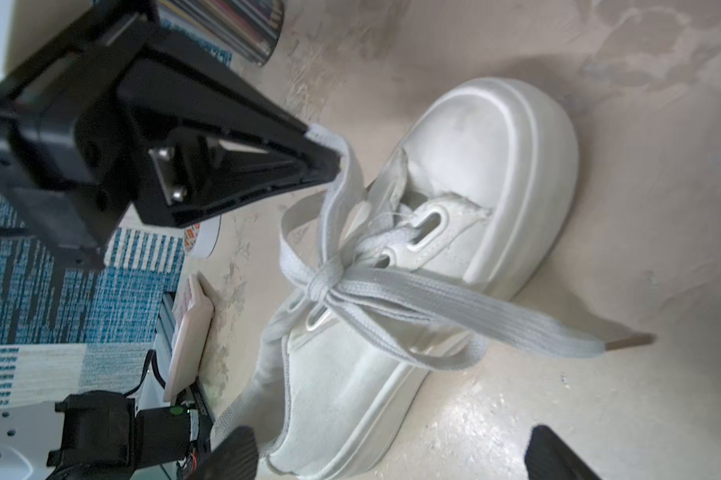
The sneaker at (398, 309) lies roughly 6.3 centimeters from the fingertips.
The knot lies roughly 8.1 centimeters from the fingertips.
